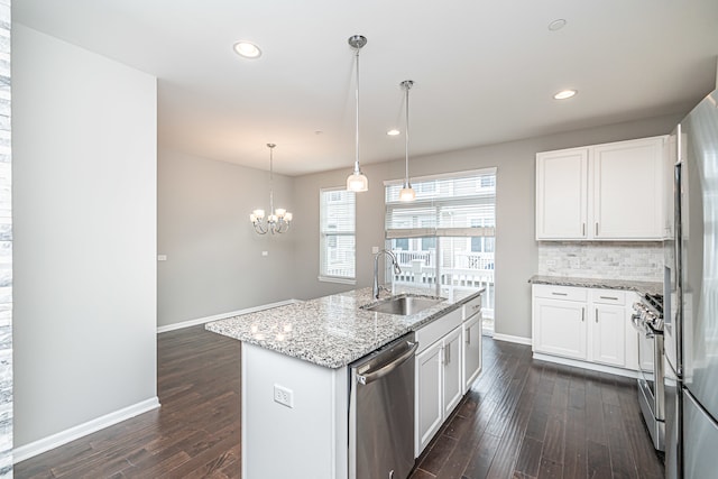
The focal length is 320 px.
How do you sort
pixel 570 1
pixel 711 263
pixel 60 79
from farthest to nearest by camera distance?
pixel 60 79 > pixel 570 1 > pixel 711 263

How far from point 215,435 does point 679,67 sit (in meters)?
4.45

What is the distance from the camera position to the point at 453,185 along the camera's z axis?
479cm

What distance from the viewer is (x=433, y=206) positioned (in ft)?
16.3

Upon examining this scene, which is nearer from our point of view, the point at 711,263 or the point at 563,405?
the point at 711,263

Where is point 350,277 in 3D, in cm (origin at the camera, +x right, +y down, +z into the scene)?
(-16, 72, 594)

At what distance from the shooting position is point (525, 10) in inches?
72.2

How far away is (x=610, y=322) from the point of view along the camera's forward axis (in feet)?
10.7

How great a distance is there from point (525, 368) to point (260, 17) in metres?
3.96

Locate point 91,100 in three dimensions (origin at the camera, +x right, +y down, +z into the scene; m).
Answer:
(-1.93, -1.00, 2.27)

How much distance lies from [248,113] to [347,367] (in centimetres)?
296

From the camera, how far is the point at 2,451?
1.45 m

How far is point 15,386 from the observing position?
6.33 ft

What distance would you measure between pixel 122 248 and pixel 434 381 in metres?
2.50

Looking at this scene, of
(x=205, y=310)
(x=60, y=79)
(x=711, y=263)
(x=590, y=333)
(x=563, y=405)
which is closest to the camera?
(x=711, y=263)

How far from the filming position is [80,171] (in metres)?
2.21

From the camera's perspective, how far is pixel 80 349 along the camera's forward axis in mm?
2217

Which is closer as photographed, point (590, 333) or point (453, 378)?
point (453, 378)

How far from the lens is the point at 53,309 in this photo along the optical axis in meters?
2.10

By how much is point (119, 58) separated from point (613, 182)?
472cm

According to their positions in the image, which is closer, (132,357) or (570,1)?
(570,1)

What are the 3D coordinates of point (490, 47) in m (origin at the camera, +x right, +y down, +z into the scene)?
(0.92, -1.33, 2.19)

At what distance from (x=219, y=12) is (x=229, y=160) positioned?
12.3ft
